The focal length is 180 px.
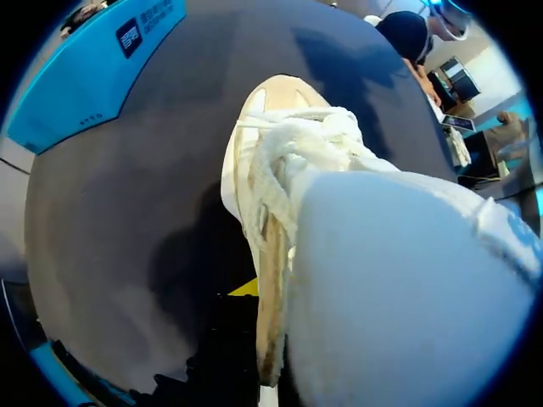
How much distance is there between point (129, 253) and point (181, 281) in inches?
2.42

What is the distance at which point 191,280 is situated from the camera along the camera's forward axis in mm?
139

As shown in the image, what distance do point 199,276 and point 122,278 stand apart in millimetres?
89

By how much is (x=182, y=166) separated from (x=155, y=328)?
0.545 ft

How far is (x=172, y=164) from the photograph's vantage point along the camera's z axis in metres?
0.151

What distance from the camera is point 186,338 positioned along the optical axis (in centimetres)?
12.7

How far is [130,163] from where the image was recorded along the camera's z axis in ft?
0.469

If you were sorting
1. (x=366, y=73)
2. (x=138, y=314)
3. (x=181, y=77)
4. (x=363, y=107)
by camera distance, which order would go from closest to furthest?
(x=138, y=314), (x=181, y=77), (x=363, y=107), (x=366, y=73)

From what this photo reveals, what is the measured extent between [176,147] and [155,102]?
8.2 centimetres

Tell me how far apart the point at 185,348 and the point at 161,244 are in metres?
0.110

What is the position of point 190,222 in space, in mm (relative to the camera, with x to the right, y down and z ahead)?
(-69, 13, 146)

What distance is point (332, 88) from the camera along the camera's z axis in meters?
0.197

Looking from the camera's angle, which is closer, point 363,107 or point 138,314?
point 138,314

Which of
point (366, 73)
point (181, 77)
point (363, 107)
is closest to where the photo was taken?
point (181, 77)

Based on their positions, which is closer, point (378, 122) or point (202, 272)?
point (202, 272)

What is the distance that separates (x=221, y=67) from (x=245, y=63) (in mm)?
33

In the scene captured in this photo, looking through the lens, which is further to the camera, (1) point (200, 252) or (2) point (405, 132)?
(2) point (405, 132)

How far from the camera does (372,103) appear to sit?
20.7cm

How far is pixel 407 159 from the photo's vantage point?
0.662 feet

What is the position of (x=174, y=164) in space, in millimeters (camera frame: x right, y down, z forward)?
(-91, -42, 151)

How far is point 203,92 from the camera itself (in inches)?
6.56

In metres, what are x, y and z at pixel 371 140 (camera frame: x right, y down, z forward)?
(0.130, -0.087, 0.192)

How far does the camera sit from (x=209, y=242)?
146mm
